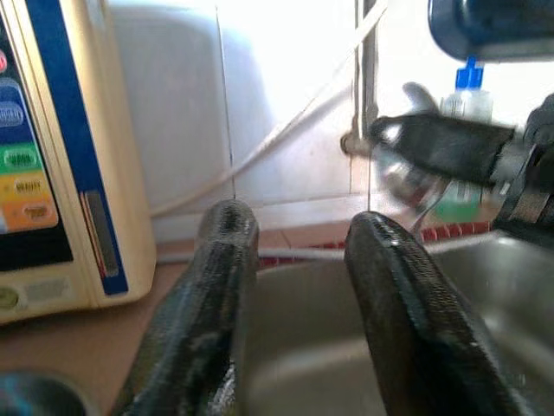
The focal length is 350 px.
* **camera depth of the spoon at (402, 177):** 18.0 centimetres
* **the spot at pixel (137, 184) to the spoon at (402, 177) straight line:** 24.6 centimetres
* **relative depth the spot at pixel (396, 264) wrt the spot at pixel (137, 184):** -25.8 centimetres
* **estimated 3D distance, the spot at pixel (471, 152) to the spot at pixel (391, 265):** 11.6 centimetres
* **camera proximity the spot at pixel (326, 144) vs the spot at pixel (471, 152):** the spot at pixel (471, 152)
